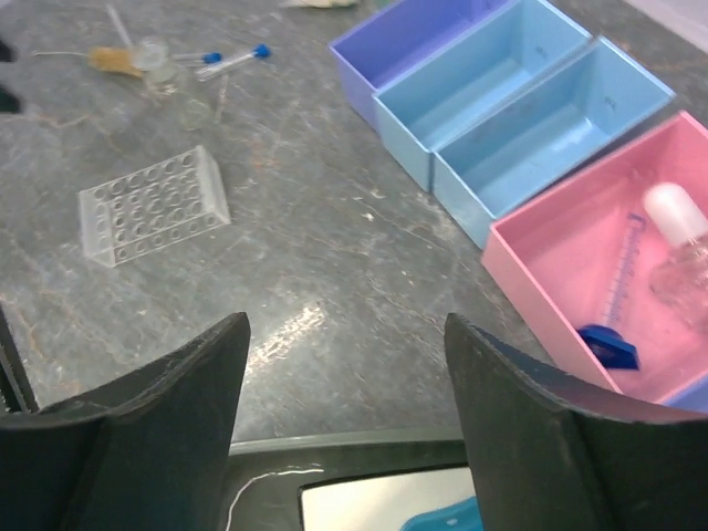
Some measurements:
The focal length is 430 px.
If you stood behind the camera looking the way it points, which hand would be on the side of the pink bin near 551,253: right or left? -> Right
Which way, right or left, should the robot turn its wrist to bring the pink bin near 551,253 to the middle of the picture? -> Right
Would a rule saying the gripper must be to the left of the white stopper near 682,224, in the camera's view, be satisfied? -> Yes
